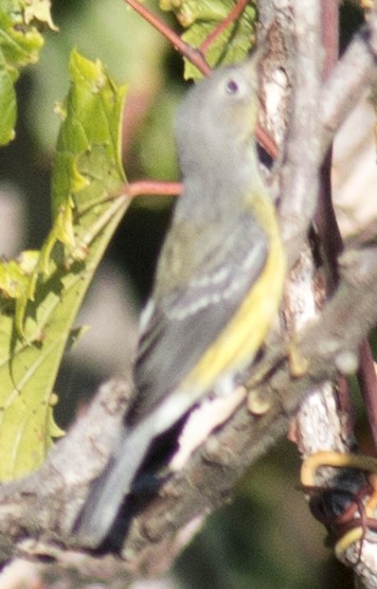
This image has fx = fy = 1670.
Measured from the camera, the red stem at pixel (153, 188) is 14.5 in away.
The bird lies at roughly 15.2 in from the camera.
Between the spot at pixel (209, 234) and the spot at pixel (195, 489), the more distant from the lens is the spot at pixel (209, 234).
By my estimate, the spot at pixel (231, 46) is 16.2 in from the camera.
The segment joining the red stem at pixel (153, 188) and the bird at pixel (201, 282) has a length of 1.2 in.
